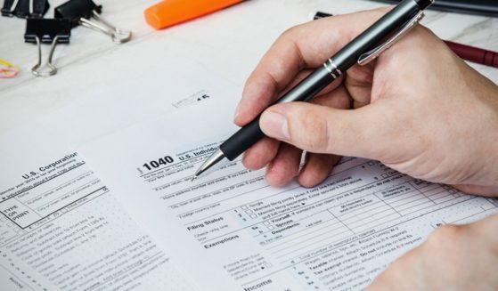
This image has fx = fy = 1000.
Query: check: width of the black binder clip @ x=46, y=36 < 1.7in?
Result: yes
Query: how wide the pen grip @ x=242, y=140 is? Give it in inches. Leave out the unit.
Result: 0.4
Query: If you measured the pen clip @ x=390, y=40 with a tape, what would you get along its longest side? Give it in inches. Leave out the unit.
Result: 1.5
